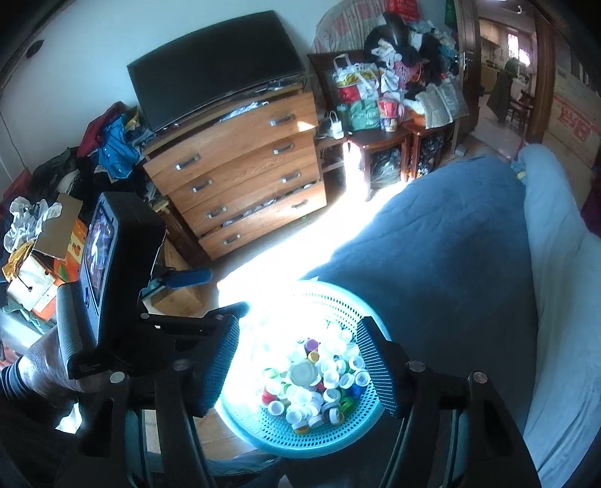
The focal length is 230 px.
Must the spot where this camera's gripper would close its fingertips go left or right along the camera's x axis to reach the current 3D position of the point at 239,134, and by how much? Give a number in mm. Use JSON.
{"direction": "left", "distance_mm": 212}

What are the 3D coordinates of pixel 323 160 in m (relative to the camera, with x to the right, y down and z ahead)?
(0.125, -0.480, 1.067)

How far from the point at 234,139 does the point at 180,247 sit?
64.7cm

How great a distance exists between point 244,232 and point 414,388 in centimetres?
117.8

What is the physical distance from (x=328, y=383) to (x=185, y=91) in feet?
3.42

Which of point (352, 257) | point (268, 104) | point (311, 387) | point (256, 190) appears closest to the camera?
point (311, 387)

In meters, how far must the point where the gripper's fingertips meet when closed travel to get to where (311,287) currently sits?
0.28

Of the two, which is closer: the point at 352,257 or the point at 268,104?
the point at 352,257

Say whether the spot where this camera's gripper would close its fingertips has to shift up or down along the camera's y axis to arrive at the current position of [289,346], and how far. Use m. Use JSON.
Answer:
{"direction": "down", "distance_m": 0.133}

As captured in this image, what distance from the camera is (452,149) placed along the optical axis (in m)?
1.34

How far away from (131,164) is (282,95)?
27.09 inches

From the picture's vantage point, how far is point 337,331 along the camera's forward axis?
0.40 meters

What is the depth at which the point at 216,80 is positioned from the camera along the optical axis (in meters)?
0.67

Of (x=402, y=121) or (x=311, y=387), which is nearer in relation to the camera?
(x=311, y=387)

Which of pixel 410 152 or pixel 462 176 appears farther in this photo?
pixel 410 152

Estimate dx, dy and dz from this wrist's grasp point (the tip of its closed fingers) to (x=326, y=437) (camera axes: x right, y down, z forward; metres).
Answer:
(0.044, 0.256, 0.156)

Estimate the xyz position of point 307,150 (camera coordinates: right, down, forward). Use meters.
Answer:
(0.040, -0.480, 0.958)

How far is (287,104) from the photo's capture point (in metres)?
0.70

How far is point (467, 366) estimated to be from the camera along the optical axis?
0.33 m

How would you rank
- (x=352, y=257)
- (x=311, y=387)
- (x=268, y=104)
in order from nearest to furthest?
(x=311, y=387) → (x=352, y=257) → (x=268, y=104)

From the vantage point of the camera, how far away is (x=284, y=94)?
69.5 centimetres

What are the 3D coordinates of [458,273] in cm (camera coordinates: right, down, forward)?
(38.8, 4.0, 45.5)

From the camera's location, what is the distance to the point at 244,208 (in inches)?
42.08

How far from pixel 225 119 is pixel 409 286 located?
0.76 m

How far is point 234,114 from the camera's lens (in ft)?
2.21

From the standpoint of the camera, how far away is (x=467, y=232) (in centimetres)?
50.9

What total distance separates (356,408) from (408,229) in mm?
452
